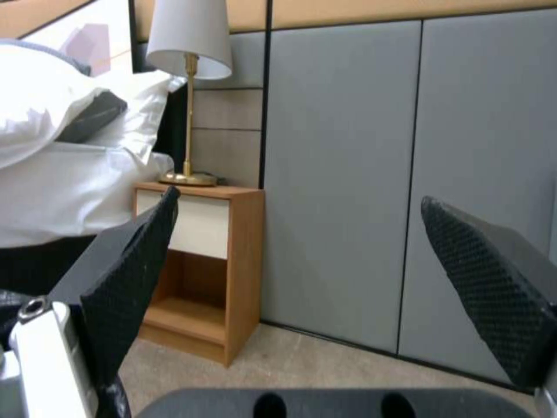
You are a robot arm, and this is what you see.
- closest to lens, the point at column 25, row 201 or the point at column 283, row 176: The point at column 25, row 201.
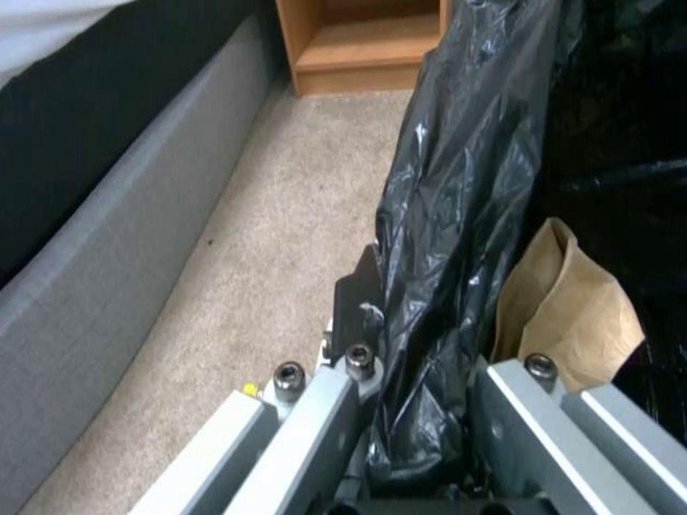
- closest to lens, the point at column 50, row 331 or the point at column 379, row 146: The point at column 50, row 331.
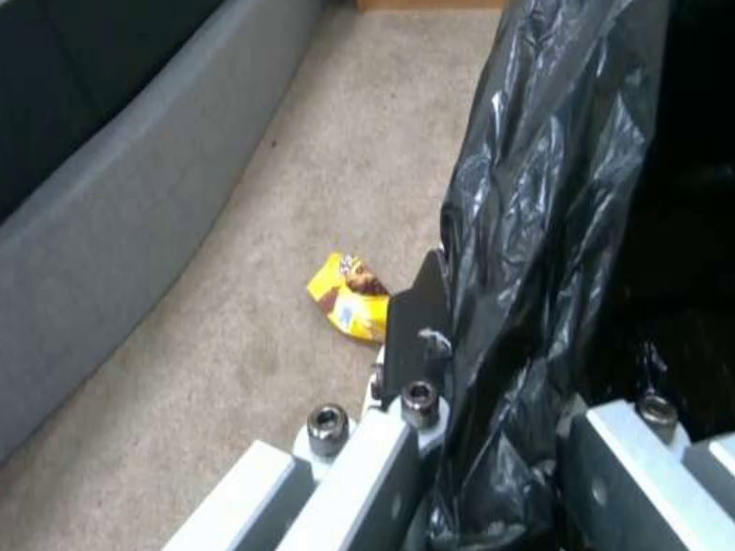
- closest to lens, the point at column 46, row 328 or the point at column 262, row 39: The point at column 46, row 328.
